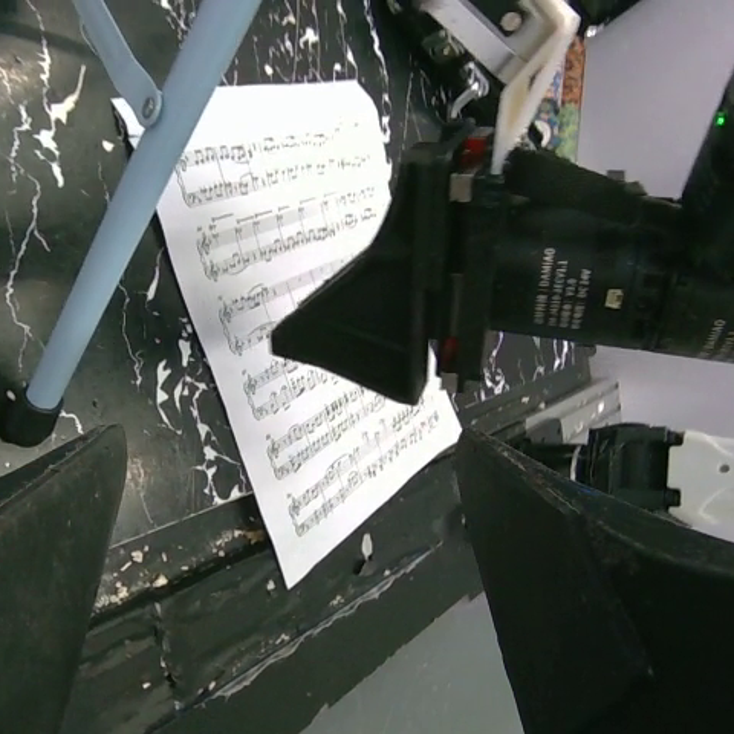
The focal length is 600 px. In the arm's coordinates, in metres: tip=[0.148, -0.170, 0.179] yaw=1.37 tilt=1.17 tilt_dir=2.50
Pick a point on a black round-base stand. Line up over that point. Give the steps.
Black round-base stand: at (25, 427)
Going straight down, the gripper lands at: (27, 441)
Gap right in the picture ~ -0.007 m
Gap up in the picture ~ 0.007 m
Picture right, in the arm's axes = (cos(yaw), sin(yaw)) = (cos(1.37), sin(1.37)) = (0.199, 0.980)
Picture up, in the arm's axes = (-sin(yaw), cos(yaw)) = (-0.980, 0.199)
Move = gap right * picture right + gap up * picture up = -0.007 * (0.199, 0.980) + 0.007 * (-0.980, 0.199) = (-0.008, -0.005) m
Target = tip + move = (0.148, -0.170) + (-0.008, -0.005) = (0.140, -0.175) m
Length of the move = sqrt((-0.008)**2 + (-0.005)**2) = 0.009 m
Lined up already (within 0.02 m)? 0.009 < 0.02, so yes
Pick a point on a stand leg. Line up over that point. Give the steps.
Stand leg: at (164, 136)
Going straight down, the gripper lands at: (27, 441)
Gap right in the picture ~ -0.014 m (measured in the arm's xy plane; from this camera angle, the point appears right of the landing spot)
Gap up in the picture ~ 0.090 m
Picture right, in the arm's axes = (cos(yaw), sin(yaw)) = (cos(1.37), sin(1.37)) = (0.199, 0.980)
Picture up, in the arm's axes = (-sin(yaw), cos(yaw)) = (-0.980, 0.199)
Move = gap right * picture right + gap up * picture up = -0.014 * (0.199, 0.980) + 0.090 * (-0.980, 0.199) = (-0.091, 0.004) m
Target = tip + move = (0.148, -0.170) + (-0.091, 0.004) = (0.057, -0.166) m
Length of the move = sqrt((-0.091)**2 + 0.004**2) = 0.091 m
Lined up already (within 0.02 m)? 0.091 >= 0.02, so no
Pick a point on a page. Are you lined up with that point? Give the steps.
Page: at (276, 194)
Going straight down, the gripper lands at: (27, 441)
Gap right in the picture ~ 0.143 m
Gap up in the picture ~ 0.156 m
Picture right, in the arm's axes = (cos(yaw), sin(yaw)) = (cos(1.37), sin(1.37)) = (0.199, 0.980)
Picture up, in the arm's axes = (-sin(yaw), cos(yaw)) = (-0.980, 0.199)
Move = gap right * picture right + gap up * picture up = 0.143 * (0.199, 0.980) + 0.156 * (-0.980, 0.199) = (-0.124, 0.171) m
Target = tip + move = (0.148, -0.170) + (-0.124, 0.171) = (0.024, 0.001) m
Length of the move = sqrt((-0.124)**2 + 0.171**2) = 0.211 m
Lined up (within 0.02 m)? 0.211 >= 0.02, so no
